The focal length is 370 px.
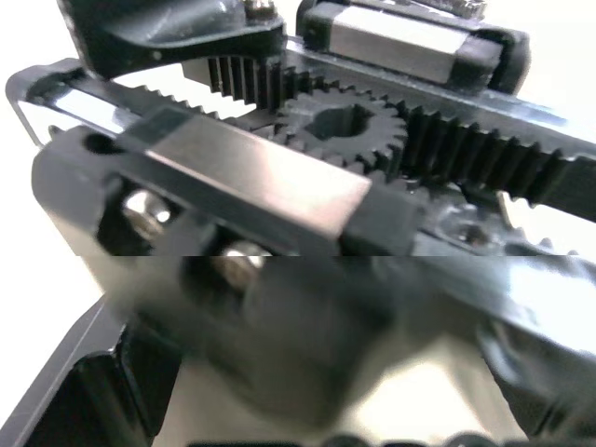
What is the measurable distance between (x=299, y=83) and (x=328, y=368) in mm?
54

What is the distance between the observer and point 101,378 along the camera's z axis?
0.06 metres

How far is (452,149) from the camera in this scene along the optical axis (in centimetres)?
6.5

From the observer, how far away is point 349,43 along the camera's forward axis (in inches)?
2.55

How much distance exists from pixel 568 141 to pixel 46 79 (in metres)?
0.09

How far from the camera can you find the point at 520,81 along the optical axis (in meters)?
0.07

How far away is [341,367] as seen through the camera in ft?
0.22

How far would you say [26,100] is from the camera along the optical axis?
0.210 feet

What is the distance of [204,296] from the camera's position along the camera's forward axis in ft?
0.22

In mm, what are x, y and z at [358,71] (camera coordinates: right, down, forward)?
(12, -29, 70)

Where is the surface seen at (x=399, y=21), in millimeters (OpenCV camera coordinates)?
(17, -33, 59)

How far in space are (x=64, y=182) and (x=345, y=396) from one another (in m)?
0.07

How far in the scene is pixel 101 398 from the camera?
0.212 ft

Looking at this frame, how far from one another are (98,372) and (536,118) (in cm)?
8.8

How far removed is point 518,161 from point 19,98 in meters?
0.09

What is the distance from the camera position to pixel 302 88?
2.78 inches

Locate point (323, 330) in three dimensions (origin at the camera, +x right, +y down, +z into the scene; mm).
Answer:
(4, 18, 62)

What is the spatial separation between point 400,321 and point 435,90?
0.137 ft
